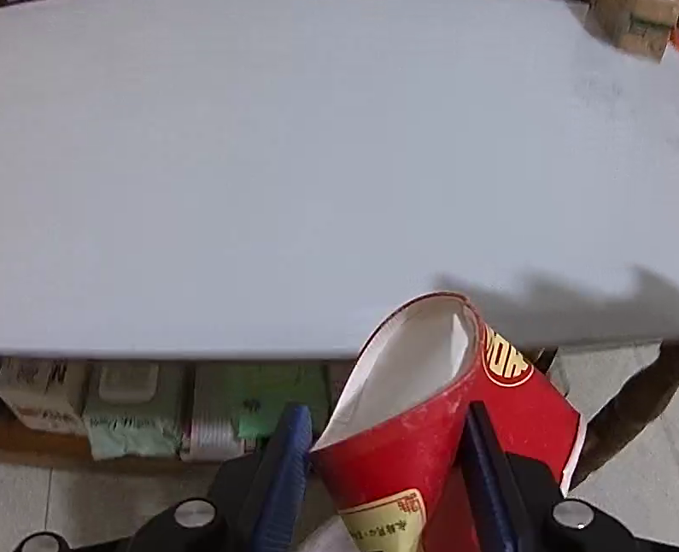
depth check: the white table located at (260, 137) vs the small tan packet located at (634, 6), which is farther The farther one is the small tan packet.
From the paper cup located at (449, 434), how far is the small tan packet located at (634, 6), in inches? approx 19.5 inches
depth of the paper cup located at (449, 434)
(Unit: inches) I'd say 4.2 inches.
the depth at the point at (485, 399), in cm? That's 11.6 centimeters.
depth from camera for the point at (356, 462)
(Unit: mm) The point at (356, 462) sits about 106 millimeters away.
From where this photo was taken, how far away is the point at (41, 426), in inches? 19.8 inches.
